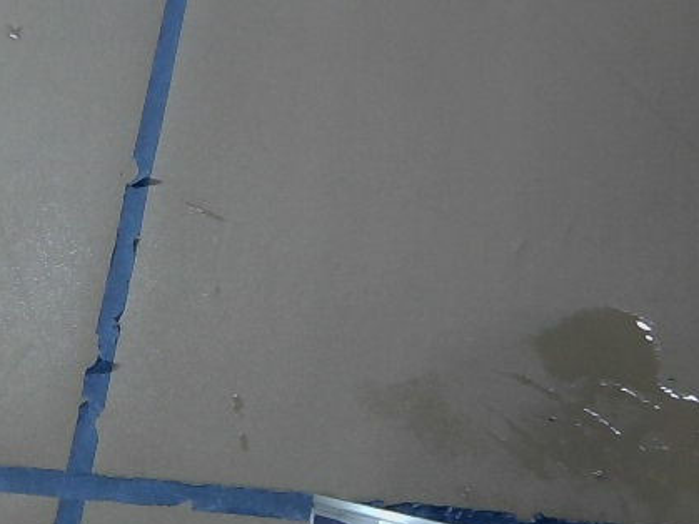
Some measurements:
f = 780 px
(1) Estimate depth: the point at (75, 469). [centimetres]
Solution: Roughly 30.1 centimeters.
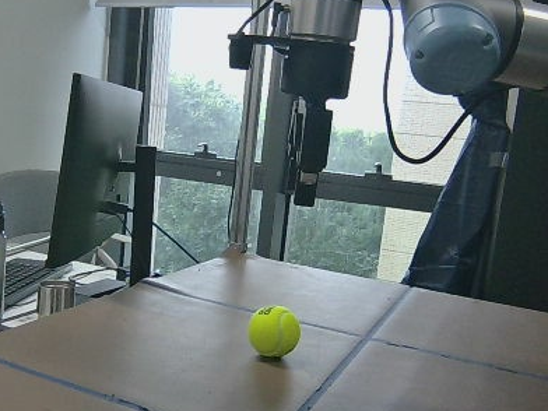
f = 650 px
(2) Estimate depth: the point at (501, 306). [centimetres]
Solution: Roughly 127.4 centimeters.
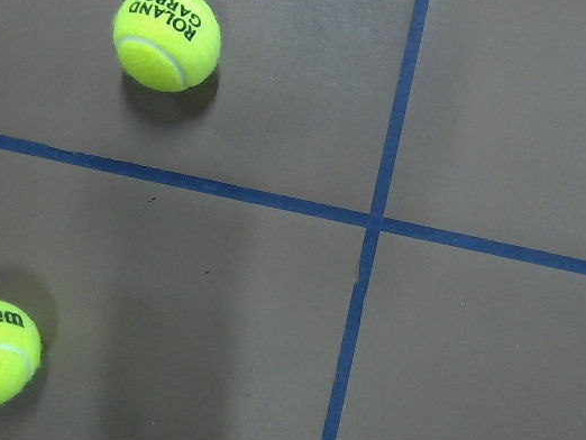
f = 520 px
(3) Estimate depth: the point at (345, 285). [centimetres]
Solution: Roughly 37.2 centimeters.
